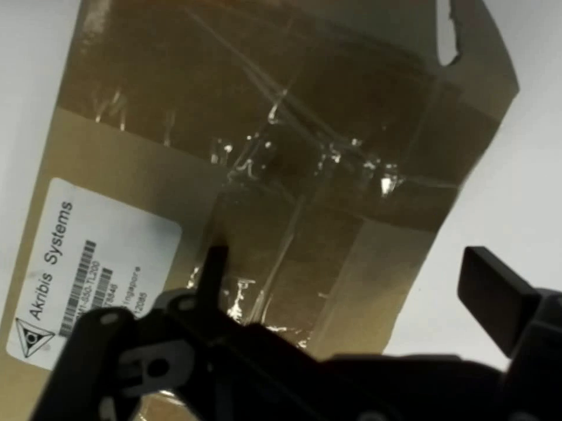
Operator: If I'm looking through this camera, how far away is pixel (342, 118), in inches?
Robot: About 5.9in from the camera.
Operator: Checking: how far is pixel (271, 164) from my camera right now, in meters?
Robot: Roughly 0.150m.
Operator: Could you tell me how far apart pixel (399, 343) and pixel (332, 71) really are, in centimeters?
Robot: Estimated: 16.4cm.
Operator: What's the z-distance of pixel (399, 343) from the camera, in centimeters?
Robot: Around 24.3cm.
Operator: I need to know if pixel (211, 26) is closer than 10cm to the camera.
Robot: No
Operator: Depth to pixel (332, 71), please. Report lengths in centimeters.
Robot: I'd say 14.4cm.
